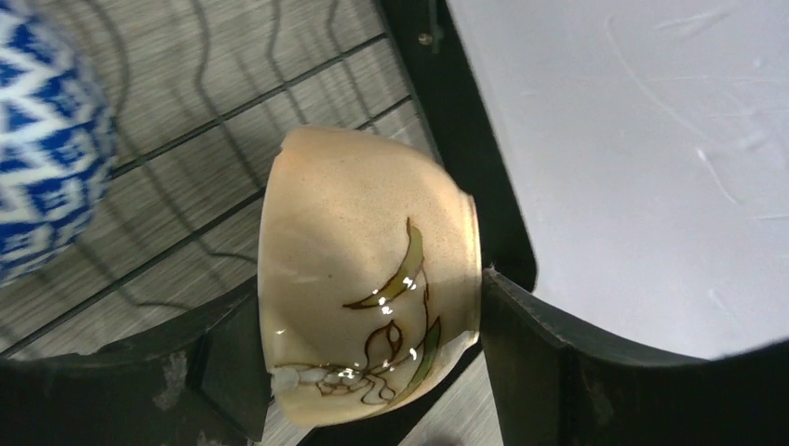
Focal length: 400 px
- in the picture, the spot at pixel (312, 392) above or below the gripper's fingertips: below
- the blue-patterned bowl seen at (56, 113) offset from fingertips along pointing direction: 1.8 cm
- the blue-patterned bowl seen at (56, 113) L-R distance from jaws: left 9.3 cm
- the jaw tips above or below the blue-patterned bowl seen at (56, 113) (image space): below
